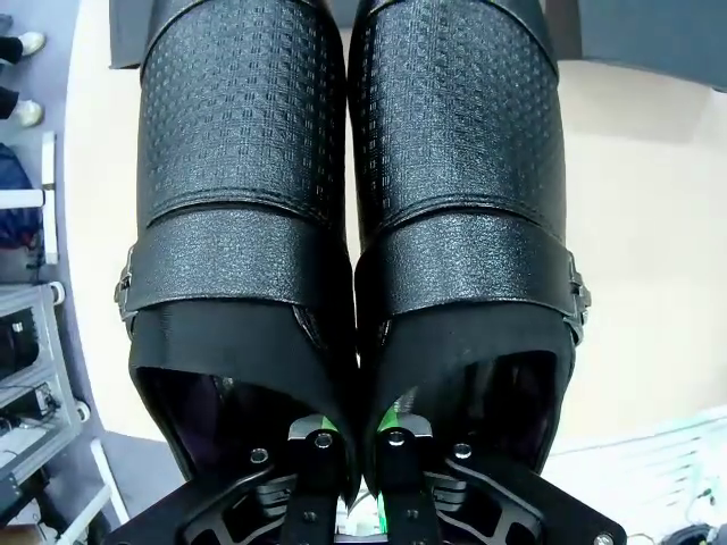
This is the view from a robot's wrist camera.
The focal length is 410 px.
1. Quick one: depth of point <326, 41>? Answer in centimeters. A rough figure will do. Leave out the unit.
12
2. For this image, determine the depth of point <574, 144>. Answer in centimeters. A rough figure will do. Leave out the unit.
32
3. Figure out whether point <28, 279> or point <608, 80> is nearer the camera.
point <608, 80>
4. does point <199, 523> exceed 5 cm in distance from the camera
Yes.
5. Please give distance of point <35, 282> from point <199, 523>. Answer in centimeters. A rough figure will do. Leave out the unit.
176
